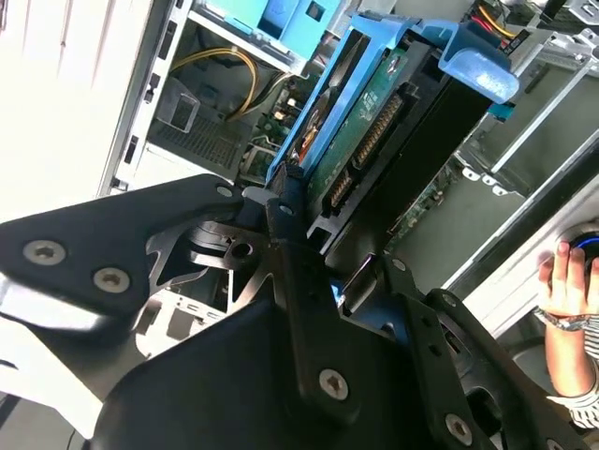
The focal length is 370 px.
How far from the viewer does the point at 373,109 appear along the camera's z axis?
0.122 m

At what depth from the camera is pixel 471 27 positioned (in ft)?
0.332

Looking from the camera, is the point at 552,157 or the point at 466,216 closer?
the point at 552,157

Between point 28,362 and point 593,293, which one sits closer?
point 28,362

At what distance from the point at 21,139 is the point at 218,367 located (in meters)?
0.549

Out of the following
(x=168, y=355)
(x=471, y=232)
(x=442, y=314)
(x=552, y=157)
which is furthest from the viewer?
(x=471, y=232)

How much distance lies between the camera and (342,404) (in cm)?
6.1

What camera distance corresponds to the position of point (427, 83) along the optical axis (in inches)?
4.11

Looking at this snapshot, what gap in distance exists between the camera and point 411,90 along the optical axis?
106 millimetres

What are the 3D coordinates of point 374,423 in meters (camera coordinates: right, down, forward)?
(0.014, 0.036, 0.066)

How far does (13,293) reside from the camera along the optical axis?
61mm

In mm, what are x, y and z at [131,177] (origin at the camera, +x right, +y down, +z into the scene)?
(-142, -39, 317)

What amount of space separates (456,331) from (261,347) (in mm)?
64

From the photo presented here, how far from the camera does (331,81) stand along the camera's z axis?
18.4cm

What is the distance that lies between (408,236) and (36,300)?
0.505 meters

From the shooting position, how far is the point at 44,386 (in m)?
0.066

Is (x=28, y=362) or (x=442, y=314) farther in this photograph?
(x=442, y=314)

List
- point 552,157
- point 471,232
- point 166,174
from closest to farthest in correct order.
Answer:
point 166,174, point 552,157, point 471,232

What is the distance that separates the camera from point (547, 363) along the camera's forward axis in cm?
73.2

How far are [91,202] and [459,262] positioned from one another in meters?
0.396

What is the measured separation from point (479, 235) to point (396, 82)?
1.085ft

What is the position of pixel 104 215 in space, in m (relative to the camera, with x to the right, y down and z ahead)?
(-0.042, -0.002, 0.080)

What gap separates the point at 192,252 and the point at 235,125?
353mm
